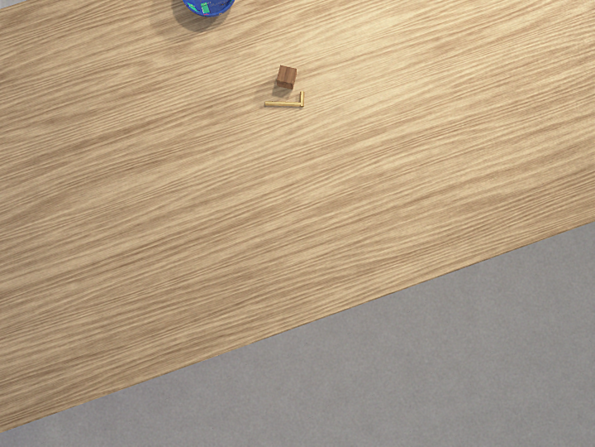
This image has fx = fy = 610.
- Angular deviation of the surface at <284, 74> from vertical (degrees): 90
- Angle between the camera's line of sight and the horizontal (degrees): 82
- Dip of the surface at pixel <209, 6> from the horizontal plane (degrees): 0
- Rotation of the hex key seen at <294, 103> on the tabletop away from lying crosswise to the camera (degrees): 2
